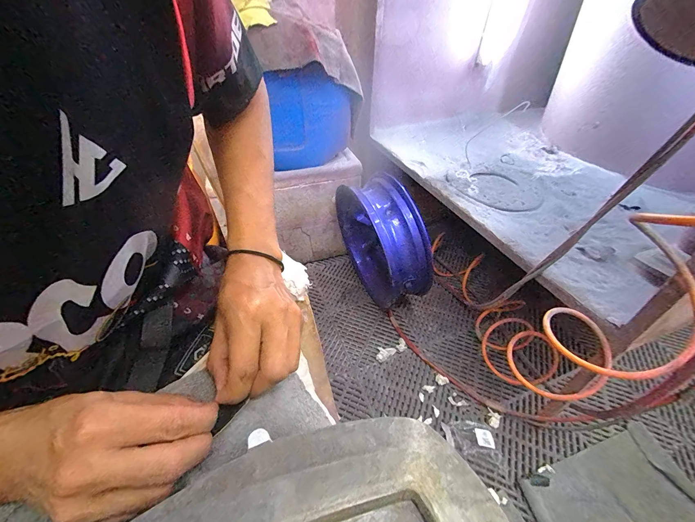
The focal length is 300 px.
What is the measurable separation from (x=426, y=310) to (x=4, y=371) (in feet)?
2.781

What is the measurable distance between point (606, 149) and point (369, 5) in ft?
2.811

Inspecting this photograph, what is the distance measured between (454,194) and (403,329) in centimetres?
39.0

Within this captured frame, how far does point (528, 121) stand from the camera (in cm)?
116.1

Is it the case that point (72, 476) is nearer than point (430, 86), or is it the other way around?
point (72, 476)

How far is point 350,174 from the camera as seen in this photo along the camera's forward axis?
0.847m

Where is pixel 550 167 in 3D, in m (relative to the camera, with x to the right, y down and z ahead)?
(0.614, -0.282, 0.900)

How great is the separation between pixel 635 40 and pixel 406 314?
0.884m

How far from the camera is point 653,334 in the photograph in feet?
1.438

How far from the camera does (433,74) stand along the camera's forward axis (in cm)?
106.9

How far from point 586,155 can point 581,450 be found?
36.66 inches

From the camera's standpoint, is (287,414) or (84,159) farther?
(287,414)

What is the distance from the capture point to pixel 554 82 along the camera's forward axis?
3.557 feet

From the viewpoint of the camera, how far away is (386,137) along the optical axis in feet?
3.443

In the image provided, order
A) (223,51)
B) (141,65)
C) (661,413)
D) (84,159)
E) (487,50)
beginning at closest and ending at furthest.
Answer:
(84,159), (141,65), (223,51), (661,413), (487,50)

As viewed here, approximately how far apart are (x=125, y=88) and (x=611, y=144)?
122.7 cm

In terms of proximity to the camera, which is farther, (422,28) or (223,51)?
(422,28)

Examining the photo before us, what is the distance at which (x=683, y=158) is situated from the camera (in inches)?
23.57

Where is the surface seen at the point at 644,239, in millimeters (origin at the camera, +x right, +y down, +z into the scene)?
(610, -44, 609)

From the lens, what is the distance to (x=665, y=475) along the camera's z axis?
1.889ft

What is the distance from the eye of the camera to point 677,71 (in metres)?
0.612

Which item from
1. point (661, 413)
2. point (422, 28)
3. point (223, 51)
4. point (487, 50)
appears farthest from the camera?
point (487, 50)

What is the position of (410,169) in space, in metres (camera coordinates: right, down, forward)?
(0.185, -0.268, 0.870)
